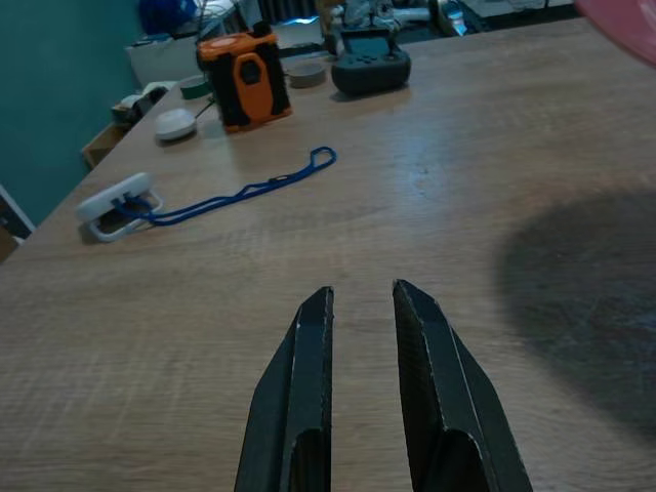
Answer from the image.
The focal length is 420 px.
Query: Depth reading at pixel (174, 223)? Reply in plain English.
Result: Pixel (174, 223) is at a depth of 13.8 inches.
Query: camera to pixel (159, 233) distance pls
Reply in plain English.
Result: The camera is separated from pixel (159, 233) by 13.5 inches.
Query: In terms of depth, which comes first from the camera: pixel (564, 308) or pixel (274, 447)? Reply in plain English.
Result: In the depth comparison of pixel (564, 308) and pixel (274, 447), the closer one is pixel (274, 447).
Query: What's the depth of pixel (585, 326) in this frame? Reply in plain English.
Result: The camera is separated from pixel (585, 326) by 8.3 inches.
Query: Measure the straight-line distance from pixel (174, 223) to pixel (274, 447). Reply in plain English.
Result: Between pixel (174, 223) and pixel (274, 447), the distance is 12.4 inches.
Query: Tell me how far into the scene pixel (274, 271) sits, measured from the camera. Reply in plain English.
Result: Pixel (274, 271) is at a depth of 11.1 inches.
